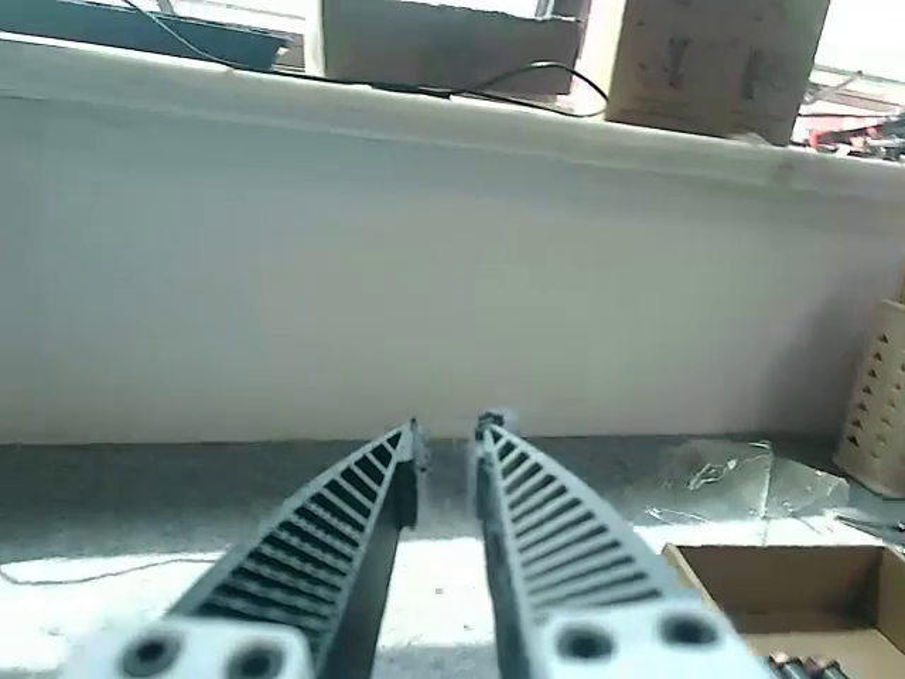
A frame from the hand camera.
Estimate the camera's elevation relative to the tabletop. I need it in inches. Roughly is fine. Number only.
11
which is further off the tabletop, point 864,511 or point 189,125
point 189,125
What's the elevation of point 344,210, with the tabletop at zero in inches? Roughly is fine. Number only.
8
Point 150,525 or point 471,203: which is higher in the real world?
point 471,203
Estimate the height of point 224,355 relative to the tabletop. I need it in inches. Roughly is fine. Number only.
3
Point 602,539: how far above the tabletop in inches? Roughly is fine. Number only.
9
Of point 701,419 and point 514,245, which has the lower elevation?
point 701,419
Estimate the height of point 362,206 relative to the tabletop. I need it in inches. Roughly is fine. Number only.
8
